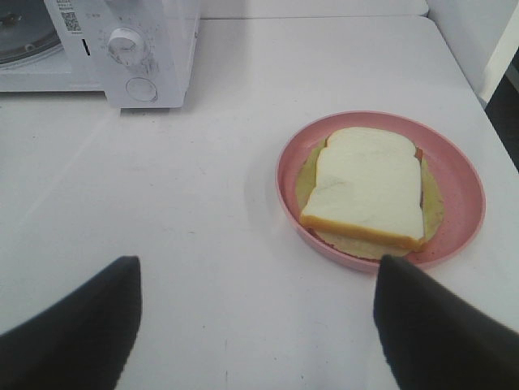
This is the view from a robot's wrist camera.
1. Say whether the arm needs to shift left or right to align with the round pink plate located at <463, 175>. Reply in plain English.
Right, I think.
2. Say whether the arm needs to shift left or right to align with the sandwich located at <368, 184>. Reply in plain English.
Right, I think.
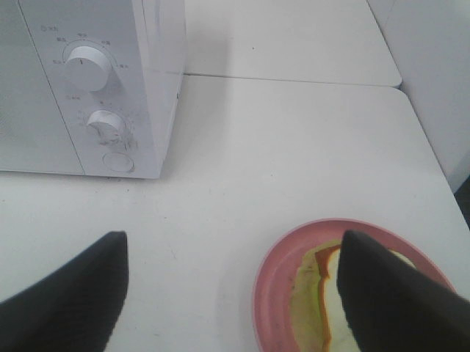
3. Say whether the arm needs to shift left or right to align with the round pink plate located at <268, 294>. Reply in plain English.
Right, I think.
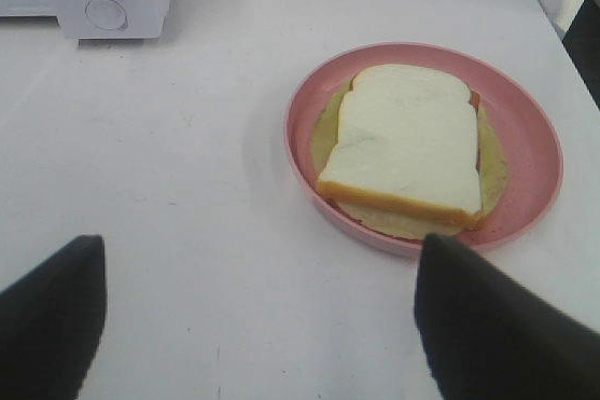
4. Say whether the arm needs to shift left or right to align with the sandwich located at <409, 142>. Reply in plain English.
Right, I think.
